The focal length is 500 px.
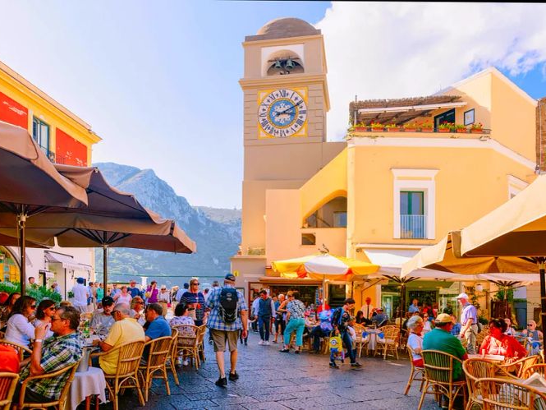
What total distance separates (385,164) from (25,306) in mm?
15287

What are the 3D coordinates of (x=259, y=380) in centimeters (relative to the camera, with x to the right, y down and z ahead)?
(-22, 288, 823)

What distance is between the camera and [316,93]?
2772cm

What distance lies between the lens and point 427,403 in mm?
6987

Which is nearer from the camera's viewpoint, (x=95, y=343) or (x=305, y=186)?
(x=95, y=343)

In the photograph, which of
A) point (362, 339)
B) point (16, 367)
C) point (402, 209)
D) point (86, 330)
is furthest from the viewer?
point (402, 209)

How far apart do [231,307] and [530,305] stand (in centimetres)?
1741

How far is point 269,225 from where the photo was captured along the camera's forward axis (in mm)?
22657

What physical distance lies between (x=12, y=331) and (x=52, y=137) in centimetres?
1906

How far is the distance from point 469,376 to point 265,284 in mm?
17531

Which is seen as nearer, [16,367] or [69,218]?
[16,367]

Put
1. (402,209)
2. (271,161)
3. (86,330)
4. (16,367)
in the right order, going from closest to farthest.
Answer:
(16,367) < (86,330) < (402,209) < (271,161)

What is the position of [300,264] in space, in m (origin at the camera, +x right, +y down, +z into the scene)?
(0.72, 1.54, 12.81)

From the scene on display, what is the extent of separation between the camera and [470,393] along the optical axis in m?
5.06

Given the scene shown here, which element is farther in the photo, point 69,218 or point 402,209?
point 402,209

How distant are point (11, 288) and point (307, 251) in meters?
12.3

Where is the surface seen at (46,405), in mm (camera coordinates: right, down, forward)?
(-1984, 1754, 4387)

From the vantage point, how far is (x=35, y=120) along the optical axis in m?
22.5

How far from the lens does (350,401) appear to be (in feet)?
22.6

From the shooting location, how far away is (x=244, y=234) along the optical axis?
27272 millimetres

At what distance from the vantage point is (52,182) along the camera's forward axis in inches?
173

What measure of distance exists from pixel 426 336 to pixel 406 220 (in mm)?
13426

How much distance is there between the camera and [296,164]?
89.5 ft
